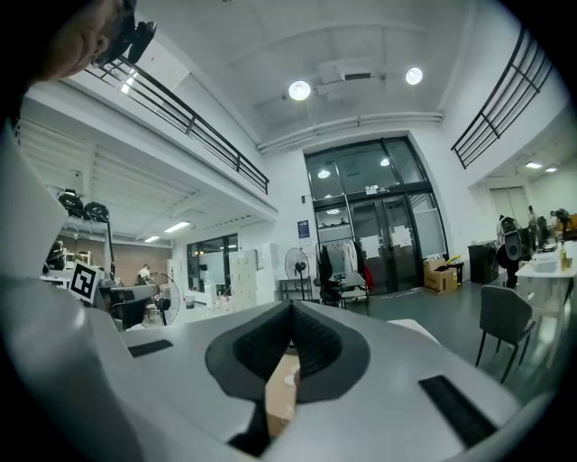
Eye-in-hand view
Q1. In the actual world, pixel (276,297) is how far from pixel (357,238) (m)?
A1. 2.55

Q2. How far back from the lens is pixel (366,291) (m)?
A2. 2.32

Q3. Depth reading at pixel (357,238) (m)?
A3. 3.40

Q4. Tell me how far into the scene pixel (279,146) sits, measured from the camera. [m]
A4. 3.92

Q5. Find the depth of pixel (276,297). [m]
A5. 3.15

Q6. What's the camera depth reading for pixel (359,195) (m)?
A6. 3.51

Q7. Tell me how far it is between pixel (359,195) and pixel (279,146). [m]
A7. 2.87

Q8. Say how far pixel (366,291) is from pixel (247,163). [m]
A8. 4.07

